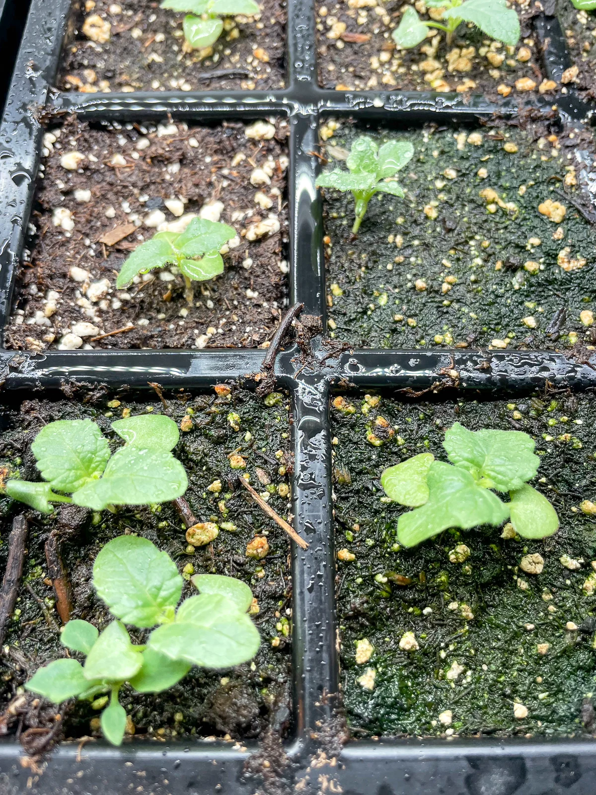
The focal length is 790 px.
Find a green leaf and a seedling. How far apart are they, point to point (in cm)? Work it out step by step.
Green leaf: pixel (135, 480), depth ≈ 10.7 cm
Seedling: pixel (165, 647), depth ≈ 9.9 cm
Offset across the image ≈ 2.1 cm
Depth offset = 10.7 - 9.9 = 0.8 cm
Straight-line distance = √(offset across the image² + depth offset²) = √(2.1² + 0.8²) = 2.2 cm
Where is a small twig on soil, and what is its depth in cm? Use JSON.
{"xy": [59, 578], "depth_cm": 11.9}
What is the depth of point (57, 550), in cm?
12.1
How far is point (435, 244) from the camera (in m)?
0.147
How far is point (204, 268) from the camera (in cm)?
13.6
